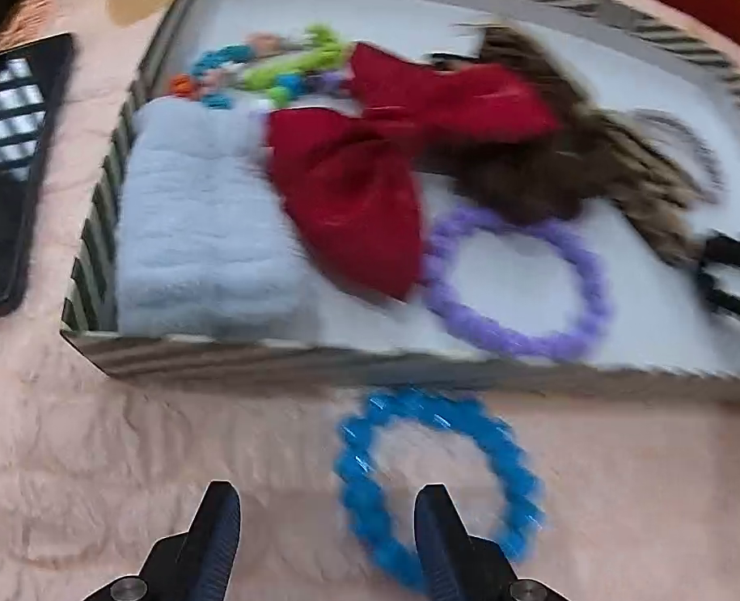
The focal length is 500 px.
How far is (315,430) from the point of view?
0.460ft

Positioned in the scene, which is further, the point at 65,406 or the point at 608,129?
the point at 608,129

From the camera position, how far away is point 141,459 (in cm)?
12.8

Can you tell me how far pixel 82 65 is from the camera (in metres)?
0.198

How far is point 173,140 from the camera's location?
0.128 metres

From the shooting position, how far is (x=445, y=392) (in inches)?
5.82

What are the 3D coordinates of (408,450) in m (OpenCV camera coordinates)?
(0.012, 0.043, 0.142)

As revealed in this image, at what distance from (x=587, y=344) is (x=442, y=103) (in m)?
0.096

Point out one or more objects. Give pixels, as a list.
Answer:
- blue bracelet [366,497]

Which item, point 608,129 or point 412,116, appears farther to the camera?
point 608,129

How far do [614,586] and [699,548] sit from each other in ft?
0.149

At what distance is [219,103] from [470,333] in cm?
13.0

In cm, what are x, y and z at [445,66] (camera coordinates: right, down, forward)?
(3.5, -10.6, 20.6)

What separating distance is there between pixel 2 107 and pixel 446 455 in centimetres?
23.8

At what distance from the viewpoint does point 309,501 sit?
0.432 ft

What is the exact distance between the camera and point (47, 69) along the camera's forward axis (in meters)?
0.186

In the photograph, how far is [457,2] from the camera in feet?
0.809

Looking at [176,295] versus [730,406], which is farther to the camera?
[730,406]
